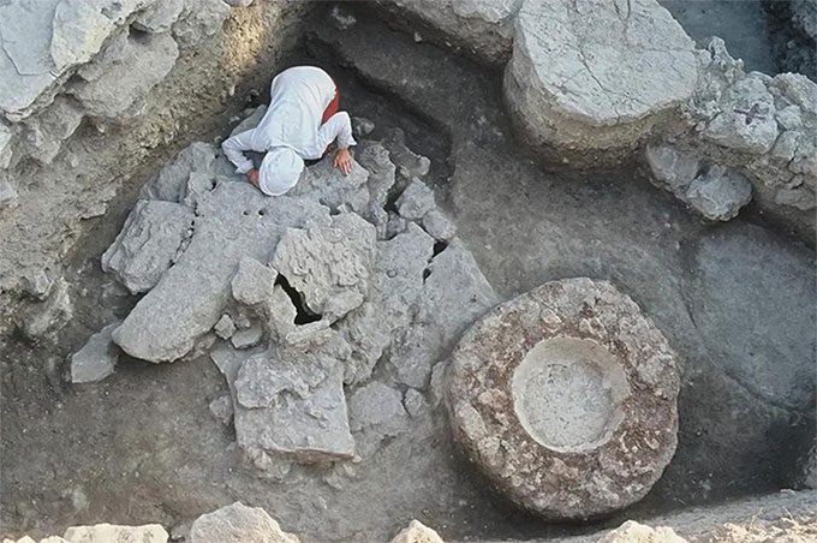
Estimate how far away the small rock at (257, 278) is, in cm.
368.9
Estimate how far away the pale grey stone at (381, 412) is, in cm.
380.5
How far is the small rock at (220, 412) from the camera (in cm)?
372.9
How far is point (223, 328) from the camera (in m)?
3.752
